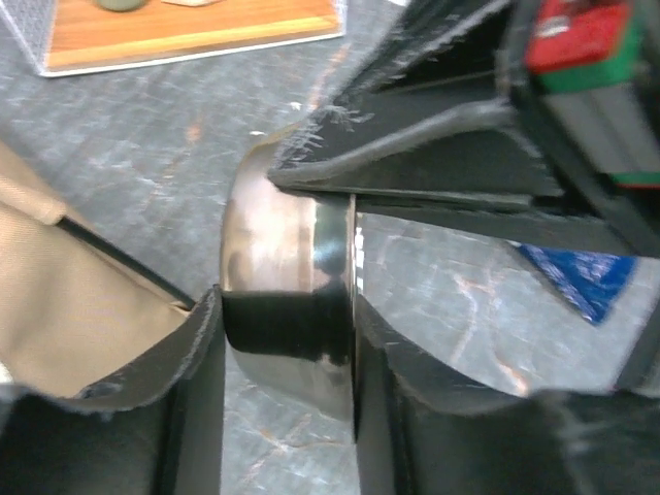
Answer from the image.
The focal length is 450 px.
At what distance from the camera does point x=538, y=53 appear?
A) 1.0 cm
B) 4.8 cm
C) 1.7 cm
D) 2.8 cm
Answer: B)
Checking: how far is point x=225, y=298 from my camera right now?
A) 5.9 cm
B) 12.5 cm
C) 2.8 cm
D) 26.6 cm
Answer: B)
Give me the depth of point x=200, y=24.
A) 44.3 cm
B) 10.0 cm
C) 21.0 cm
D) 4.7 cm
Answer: A)
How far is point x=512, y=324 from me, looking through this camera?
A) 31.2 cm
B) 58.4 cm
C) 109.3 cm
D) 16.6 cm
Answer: A)
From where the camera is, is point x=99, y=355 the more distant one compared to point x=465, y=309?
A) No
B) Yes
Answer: A)
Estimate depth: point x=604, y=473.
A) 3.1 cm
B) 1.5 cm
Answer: A)
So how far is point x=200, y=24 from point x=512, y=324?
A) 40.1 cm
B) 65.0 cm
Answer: A)
